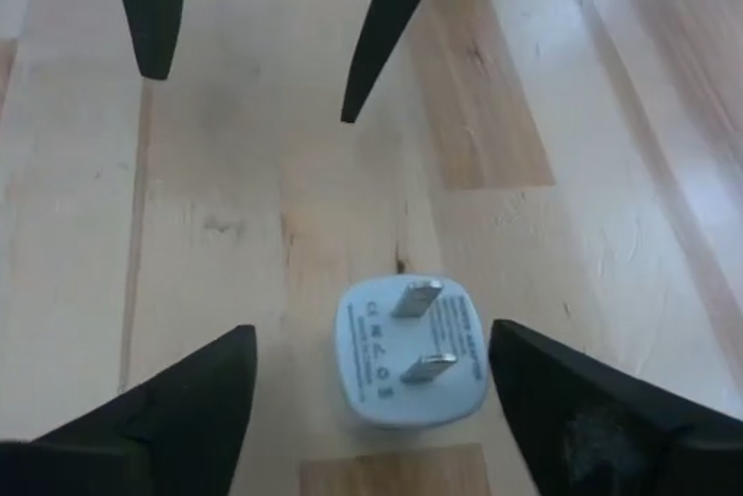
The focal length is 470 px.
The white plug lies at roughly 9.2 centimeters from the camera.
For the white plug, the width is 2.9 centimeters.
